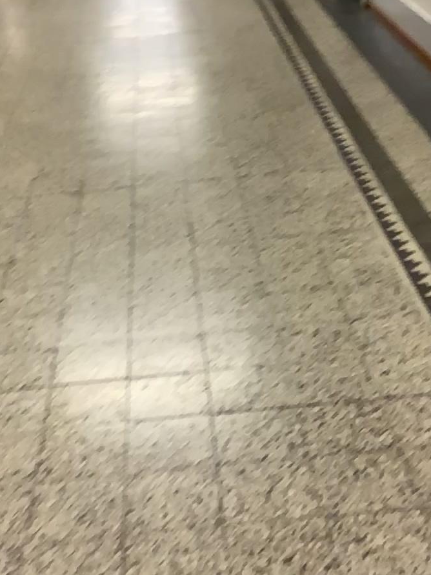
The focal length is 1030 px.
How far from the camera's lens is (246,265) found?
3.22 metres

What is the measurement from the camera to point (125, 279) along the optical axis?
319 centimetres

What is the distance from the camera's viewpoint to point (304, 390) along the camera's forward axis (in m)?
2.56

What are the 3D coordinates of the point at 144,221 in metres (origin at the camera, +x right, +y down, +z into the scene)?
(-0.25, -0.23, 3.59)

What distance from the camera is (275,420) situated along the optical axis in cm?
246

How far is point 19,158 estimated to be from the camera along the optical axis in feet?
14.1

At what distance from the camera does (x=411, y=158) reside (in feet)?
13.0

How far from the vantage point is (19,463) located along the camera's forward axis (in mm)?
2364

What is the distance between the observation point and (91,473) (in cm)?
232

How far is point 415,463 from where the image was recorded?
227cm
